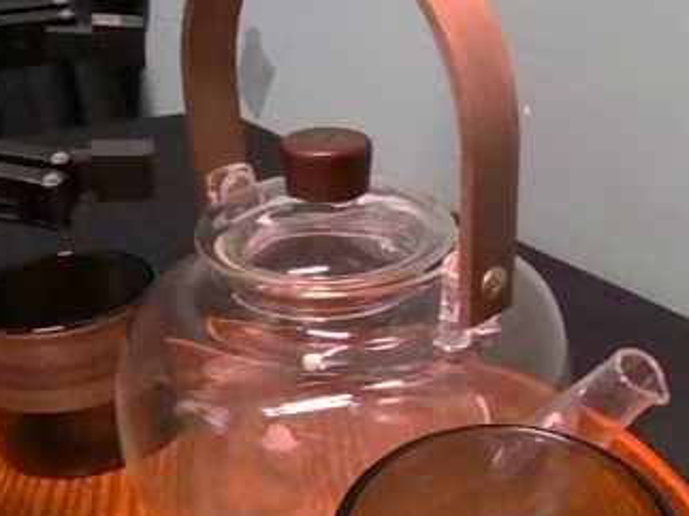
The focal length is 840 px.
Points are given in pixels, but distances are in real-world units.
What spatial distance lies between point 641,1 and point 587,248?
13.7cm

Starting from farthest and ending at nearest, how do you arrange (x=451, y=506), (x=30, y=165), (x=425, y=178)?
(x=425, y=178) → (x=30, y=165) → (x=451, y=506)

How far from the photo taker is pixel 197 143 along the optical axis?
30.4cm

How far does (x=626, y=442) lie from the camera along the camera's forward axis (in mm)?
284

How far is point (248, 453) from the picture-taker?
0.237 metres

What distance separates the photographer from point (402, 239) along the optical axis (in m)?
0.249

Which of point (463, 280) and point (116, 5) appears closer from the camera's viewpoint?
point (463, 280)

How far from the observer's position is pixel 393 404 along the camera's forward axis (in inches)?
8.96

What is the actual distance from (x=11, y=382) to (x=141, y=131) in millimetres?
518

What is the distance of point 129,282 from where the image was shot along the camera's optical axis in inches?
13.53

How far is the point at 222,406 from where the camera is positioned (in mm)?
241

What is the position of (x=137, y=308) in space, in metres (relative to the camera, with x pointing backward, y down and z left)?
(-0.286, 0.017, 0.066)

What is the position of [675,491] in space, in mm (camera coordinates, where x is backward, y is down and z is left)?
(-262, 78, -109)

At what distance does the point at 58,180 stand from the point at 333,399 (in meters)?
0.113

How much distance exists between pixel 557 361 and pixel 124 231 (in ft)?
1.226

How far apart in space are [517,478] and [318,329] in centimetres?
7.6

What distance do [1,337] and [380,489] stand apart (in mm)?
172

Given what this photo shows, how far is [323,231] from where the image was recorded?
253 millimetres

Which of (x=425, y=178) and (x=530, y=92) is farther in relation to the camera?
(x=425, y=178)

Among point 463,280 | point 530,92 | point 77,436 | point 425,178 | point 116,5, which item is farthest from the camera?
point 116,5

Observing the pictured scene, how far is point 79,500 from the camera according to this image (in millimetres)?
304

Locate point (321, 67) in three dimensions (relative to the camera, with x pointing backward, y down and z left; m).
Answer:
(-0.675, -0.148, 0.016)
